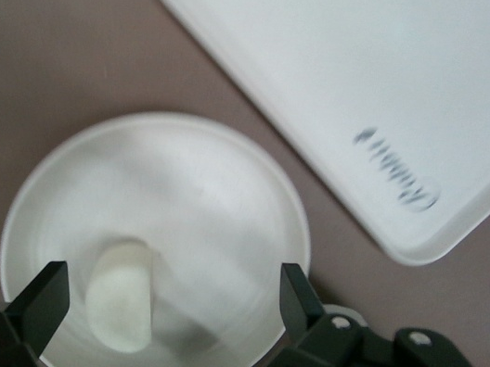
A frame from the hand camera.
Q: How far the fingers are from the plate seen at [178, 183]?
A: Roughly 85 millimeters.
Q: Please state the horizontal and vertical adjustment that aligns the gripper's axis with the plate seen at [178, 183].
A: 2 millimeters left, 32 millimeters up.
